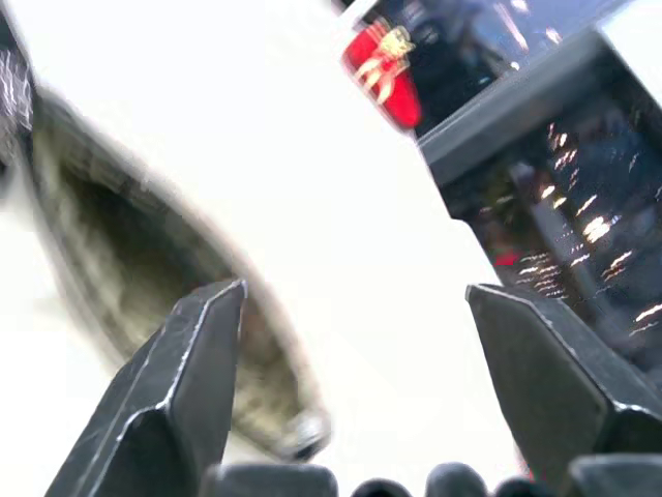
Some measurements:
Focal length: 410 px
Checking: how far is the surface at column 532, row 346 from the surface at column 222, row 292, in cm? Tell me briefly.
~6 cm
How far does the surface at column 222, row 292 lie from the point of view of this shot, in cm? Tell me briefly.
9 cm, roughly.
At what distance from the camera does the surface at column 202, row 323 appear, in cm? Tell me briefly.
About 7 cm from the camera.
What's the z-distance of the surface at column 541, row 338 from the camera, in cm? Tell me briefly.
Looks like 7 cm.
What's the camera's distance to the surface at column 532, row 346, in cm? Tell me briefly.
Maybe 7 cm.
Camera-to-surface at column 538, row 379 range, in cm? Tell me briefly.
Roughly 7 cm.
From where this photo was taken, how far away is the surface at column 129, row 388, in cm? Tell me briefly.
It's 6 cm away.
